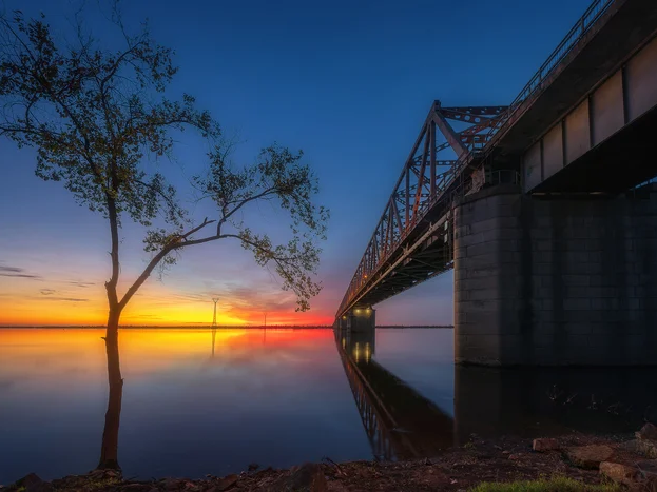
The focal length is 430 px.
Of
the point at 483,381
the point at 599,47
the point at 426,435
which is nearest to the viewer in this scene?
the point at 426,435

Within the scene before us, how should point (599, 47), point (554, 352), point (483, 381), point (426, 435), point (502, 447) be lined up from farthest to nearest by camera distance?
1. point (554, 352)
2. point (483, 381)
3. point (599, 47)
4. point (426, 435)
5. point (502, 447)

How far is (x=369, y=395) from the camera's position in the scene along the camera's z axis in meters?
20.6

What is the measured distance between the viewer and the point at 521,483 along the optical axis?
18.9ft

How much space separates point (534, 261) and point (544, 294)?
1.98m

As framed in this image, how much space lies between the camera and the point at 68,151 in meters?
11.1

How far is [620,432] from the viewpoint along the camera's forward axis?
36.2 feet

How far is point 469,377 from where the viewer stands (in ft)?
72.5

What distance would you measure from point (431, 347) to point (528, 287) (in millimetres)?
50229

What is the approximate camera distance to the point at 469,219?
27.1m

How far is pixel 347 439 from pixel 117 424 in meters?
6.12

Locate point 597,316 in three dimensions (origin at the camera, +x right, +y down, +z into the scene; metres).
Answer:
(15.65, 4.11, 24.84)

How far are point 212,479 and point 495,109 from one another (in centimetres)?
4498

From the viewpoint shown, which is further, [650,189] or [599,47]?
[650,189]

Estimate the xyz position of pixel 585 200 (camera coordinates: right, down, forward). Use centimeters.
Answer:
(1571, -276, 2606)

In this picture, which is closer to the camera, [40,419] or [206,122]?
[206,122]

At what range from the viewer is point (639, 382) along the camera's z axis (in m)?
19.7

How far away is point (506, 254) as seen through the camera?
992 inches

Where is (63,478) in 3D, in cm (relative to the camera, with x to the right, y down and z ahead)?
(-509, 449, 828)

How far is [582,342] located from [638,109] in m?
13.5

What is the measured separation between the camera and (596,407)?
47.1ft

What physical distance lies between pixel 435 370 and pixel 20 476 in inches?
1064

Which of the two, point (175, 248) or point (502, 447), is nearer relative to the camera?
point (502, 447)
